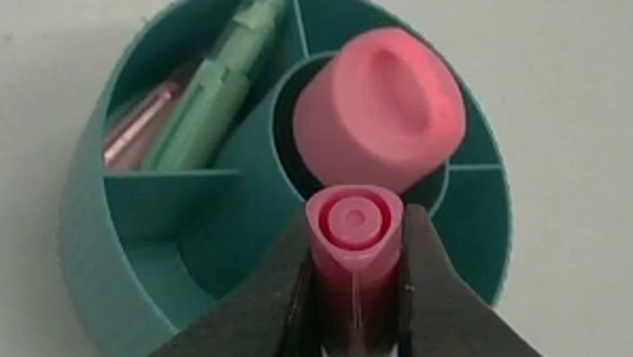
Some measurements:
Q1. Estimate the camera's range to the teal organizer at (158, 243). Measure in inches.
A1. 11.3 inches.

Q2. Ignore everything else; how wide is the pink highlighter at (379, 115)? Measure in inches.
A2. 1.9 inches.

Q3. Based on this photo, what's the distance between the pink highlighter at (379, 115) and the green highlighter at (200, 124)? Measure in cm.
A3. 7.4 centimeters.

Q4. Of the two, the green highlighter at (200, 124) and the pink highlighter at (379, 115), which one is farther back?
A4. The green highlighter.

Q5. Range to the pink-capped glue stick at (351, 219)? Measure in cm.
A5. 12.2 centimeters.

